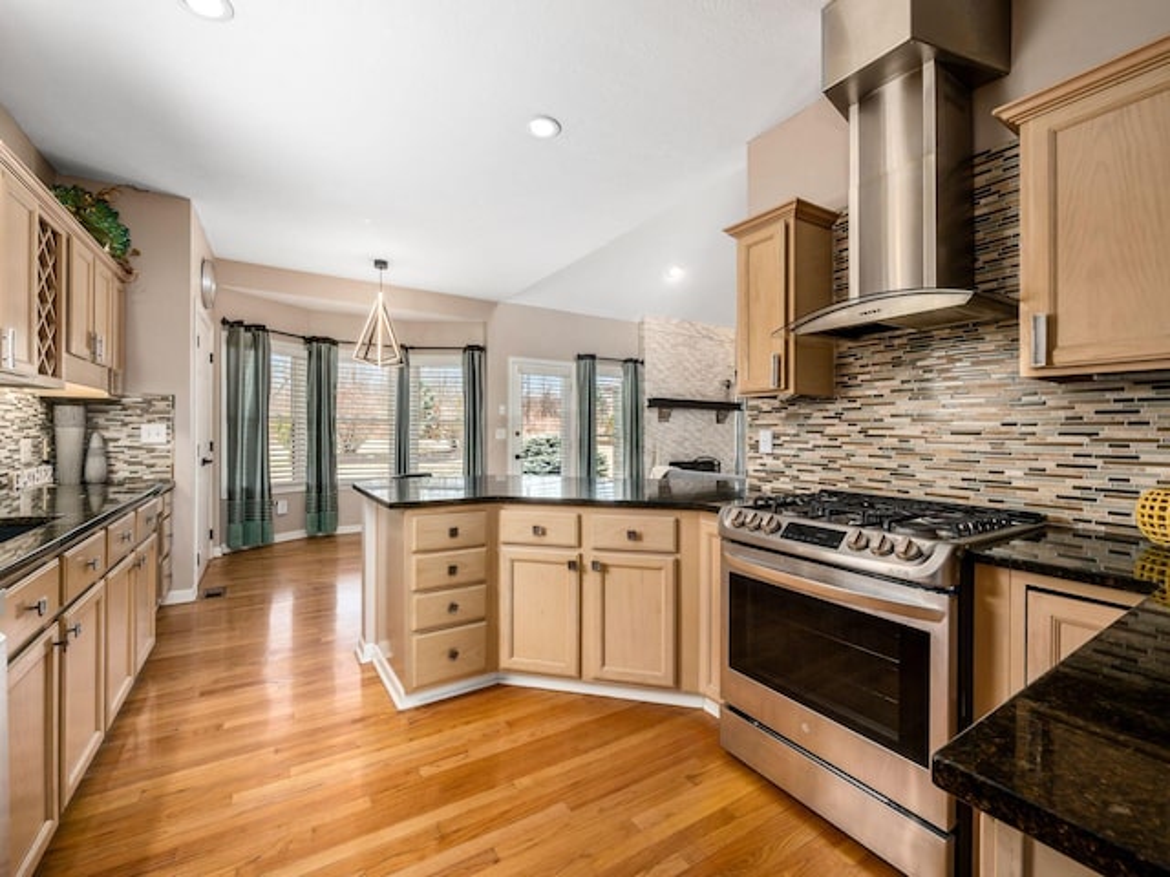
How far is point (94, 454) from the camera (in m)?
3.21
